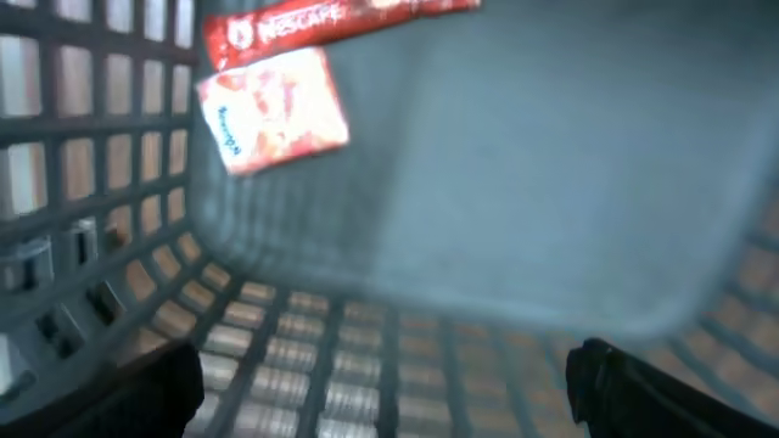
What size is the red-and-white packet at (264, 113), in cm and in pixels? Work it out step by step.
Physical span ≈ 7.3 cm
Endpoints: (210, 129), (335, 93)
Span in the image = √((335 - 210)² + (129 - 93)²) = 130 px
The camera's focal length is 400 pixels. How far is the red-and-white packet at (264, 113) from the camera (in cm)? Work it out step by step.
Distance = focal length × physical span / span in the image = 400 × 7.3 / 130 = 22.5 cm
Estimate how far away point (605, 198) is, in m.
0.258
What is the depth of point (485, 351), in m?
0.245
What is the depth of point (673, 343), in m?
0.271
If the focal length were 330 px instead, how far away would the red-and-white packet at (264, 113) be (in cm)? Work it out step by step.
Distance = focal length × physical span / span in the image = 330 × 7.3 / 130 = 18.5 cm
